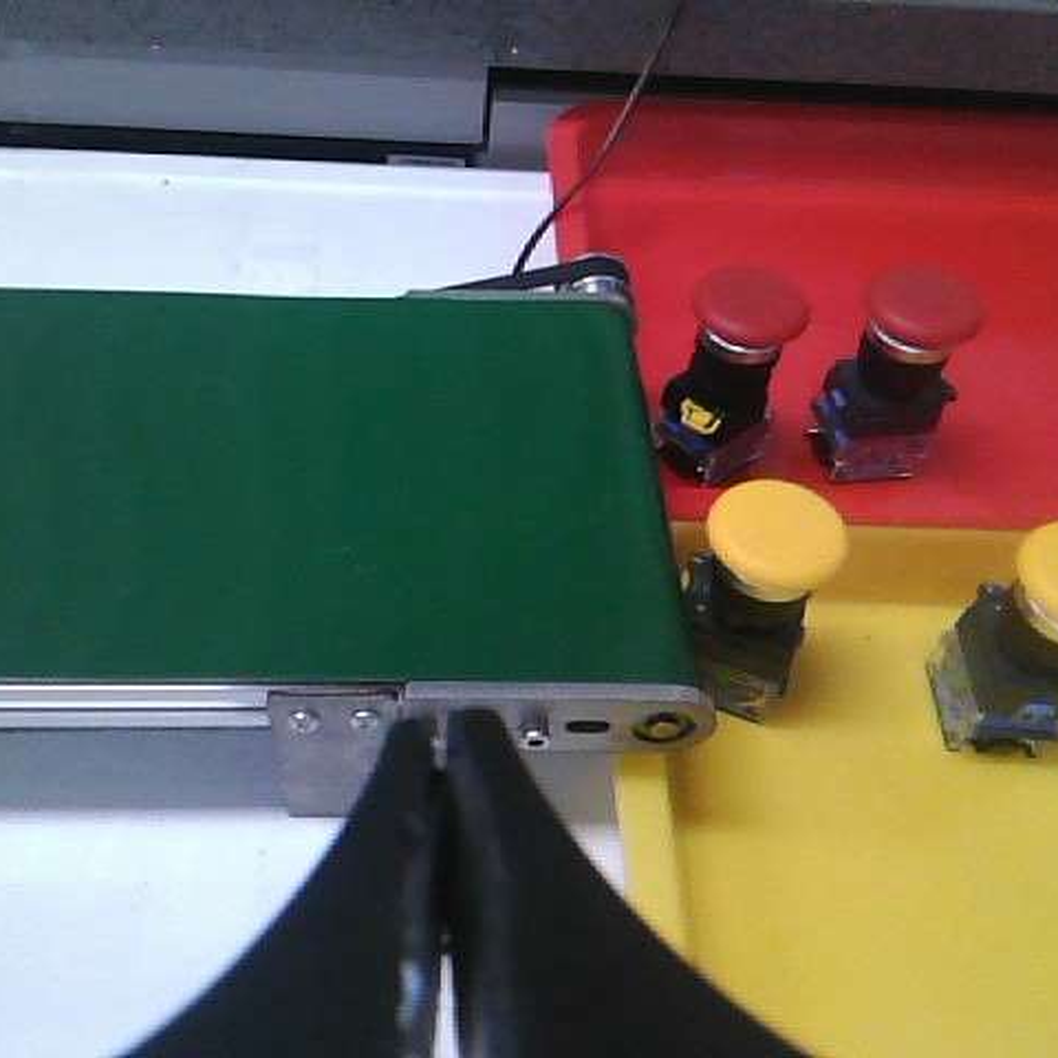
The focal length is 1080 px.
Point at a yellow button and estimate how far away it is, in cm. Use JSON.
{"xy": [779, 534], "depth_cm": 29.6}
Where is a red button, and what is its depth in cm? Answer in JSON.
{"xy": [748, 307], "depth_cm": 35.5}
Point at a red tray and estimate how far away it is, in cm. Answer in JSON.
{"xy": [1032, 203], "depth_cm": 52.9}
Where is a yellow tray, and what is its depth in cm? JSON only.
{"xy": [895, 893], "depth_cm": 31.1}
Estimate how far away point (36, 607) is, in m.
0.284
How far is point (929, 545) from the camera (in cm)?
36.1
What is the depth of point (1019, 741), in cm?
33.3
